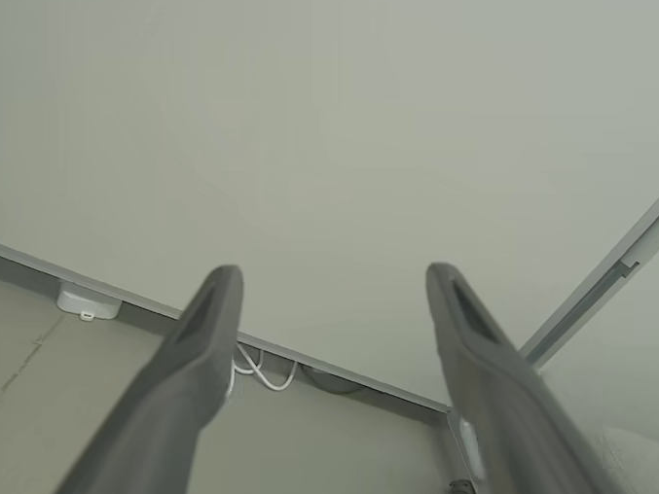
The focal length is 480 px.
how far between point (x=324, y=406) and point (x=139, y=130)
Answer in millimeters. -> 568
What distance separates point (x=594, y=204) from point (x=397, y=97)? Answer in millimeters. -> 363
In this picture, how far from the camera is point (x=386, y=307)? Answer in millimeters. -> 804
what depth is point (x=37, y=178) at
Answer in millimeters. -> 667
